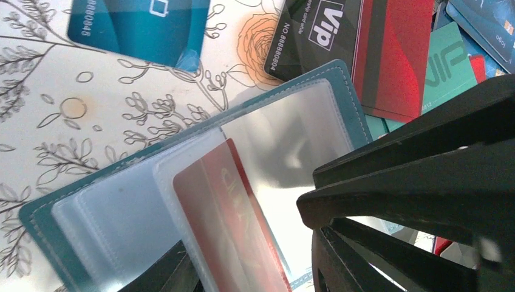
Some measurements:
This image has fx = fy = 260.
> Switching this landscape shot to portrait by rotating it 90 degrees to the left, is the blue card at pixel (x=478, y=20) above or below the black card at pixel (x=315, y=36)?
above
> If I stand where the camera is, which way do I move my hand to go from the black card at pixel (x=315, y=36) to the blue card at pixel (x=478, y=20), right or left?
right
